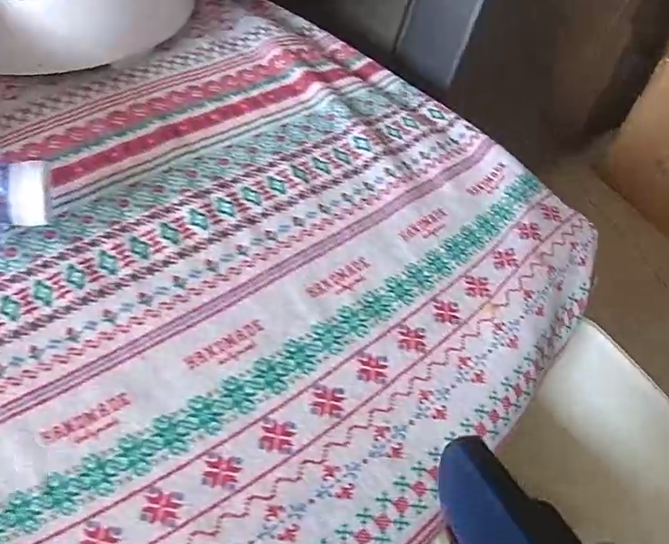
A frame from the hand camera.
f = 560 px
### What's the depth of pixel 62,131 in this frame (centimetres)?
That's 30.4 centimetres.

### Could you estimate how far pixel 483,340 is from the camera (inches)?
Roughly 11.2 inches.

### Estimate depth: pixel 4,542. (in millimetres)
That's 168 millimetres.

